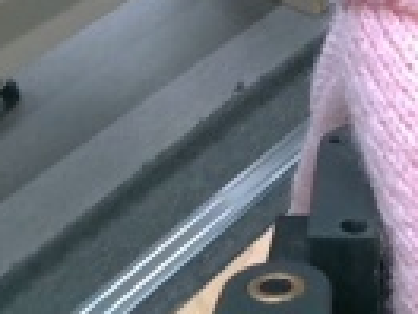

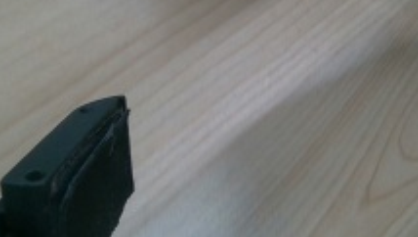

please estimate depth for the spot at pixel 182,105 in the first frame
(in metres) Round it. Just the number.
1.7
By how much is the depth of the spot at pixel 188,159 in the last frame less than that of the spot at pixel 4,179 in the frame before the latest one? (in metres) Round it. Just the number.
1.5
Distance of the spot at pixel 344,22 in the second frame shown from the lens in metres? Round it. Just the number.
0.2
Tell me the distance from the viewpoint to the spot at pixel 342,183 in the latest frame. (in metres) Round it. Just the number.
0.2
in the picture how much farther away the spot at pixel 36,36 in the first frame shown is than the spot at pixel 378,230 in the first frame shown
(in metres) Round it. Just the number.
1.3
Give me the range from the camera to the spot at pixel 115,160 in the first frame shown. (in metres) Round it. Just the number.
1.6
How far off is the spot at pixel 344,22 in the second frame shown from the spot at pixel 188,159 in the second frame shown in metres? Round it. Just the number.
0.1
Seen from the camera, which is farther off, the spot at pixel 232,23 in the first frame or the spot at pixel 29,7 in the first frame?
spot at pixel 232,23 in the first frame
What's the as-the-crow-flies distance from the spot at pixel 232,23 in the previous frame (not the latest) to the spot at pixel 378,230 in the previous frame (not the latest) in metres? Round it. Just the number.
1.9
